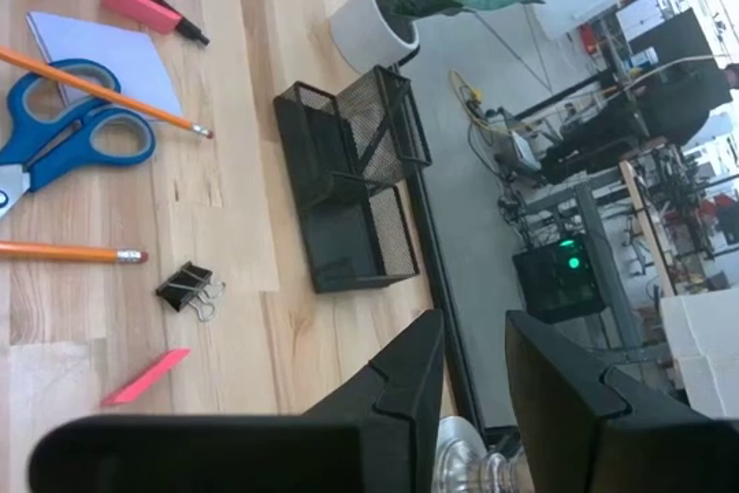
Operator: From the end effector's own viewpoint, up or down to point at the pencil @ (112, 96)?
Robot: up
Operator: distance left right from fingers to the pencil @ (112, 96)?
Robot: left by 9.0in
